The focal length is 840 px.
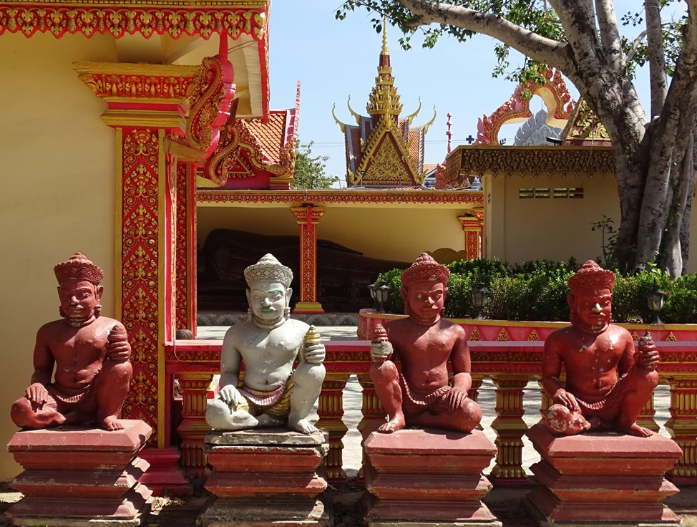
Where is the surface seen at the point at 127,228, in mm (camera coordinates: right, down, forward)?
(-1248, -196, 4757)

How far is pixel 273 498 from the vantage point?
392cm

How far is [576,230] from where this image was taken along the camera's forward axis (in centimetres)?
1569

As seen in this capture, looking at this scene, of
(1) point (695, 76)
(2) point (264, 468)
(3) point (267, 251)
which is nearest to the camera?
(2) point (264, 468)

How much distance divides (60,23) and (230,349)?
189 cm

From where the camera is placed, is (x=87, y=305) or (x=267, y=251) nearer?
(x=87, y=305)

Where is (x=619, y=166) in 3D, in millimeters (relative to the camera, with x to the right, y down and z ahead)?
(3433, -1229, 10711)

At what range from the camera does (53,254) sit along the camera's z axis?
4.78 m

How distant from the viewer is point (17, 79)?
4797 millimetres

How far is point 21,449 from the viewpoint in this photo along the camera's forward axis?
3.87m

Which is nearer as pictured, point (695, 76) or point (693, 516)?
point (693, 516)

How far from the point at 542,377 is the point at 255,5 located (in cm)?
241

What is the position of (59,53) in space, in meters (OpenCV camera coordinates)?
(-1.65, -1.20, 4.81)

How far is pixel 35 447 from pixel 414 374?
1.81m

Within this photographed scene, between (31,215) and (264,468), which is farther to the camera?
(31,215)

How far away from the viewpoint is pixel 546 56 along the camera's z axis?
10.7 metres

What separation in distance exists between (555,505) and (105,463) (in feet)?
6.90

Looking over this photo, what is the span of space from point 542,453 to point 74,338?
234 centimetres

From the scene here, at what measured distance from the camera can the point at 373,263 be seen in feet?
68.5

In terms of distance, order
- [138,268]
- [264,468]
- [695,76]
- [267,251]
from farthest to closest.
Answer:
1. [267,251]
2. [695,76]
3. [138,268]
4. [264,468]

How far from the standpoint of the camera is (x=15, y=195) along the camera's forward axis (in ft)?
15.6

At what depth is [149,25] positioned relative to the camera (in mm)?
4369

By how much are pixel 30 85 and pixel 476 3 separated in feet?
30.2
